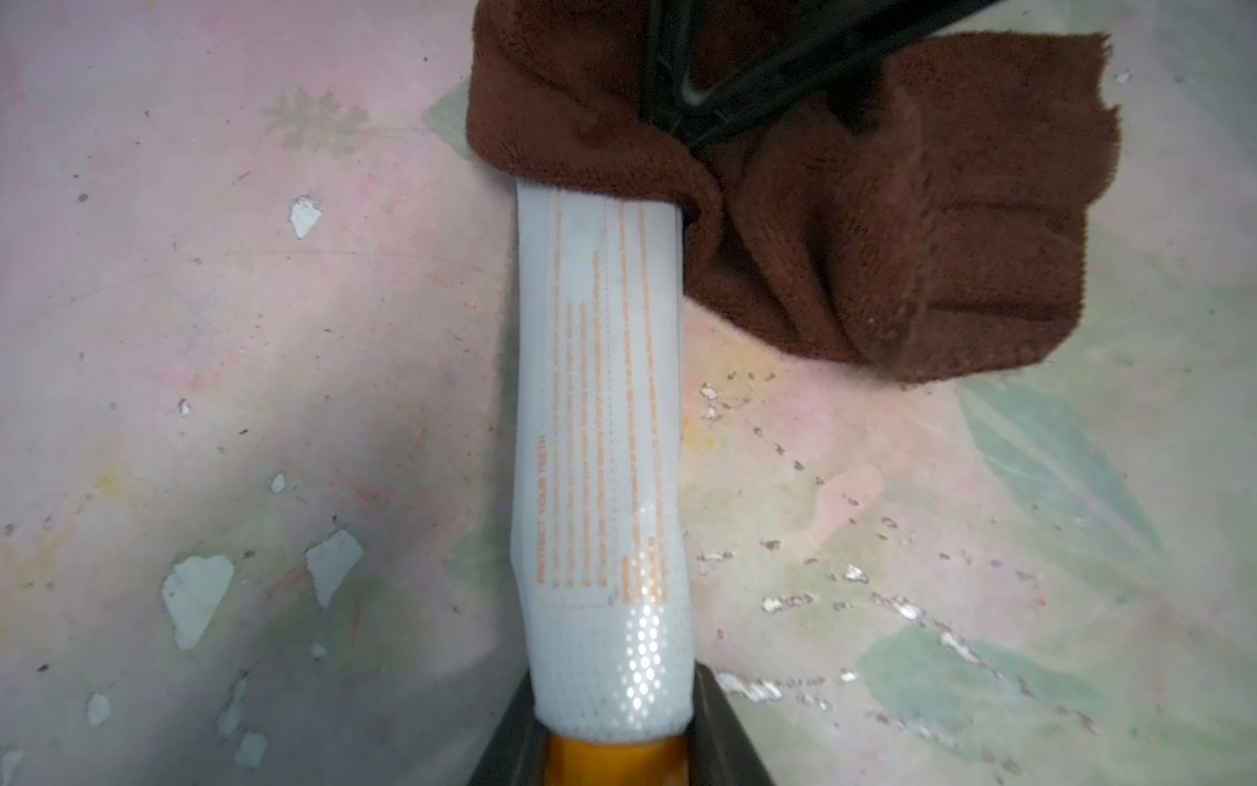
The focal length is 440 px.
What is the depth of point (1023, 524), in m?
0.099
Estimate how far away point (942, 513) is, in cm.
10.0
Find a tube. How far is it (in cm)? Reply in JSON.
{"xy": [598, 443], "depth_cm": 8.7}
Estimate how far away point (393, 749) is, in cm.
9.5
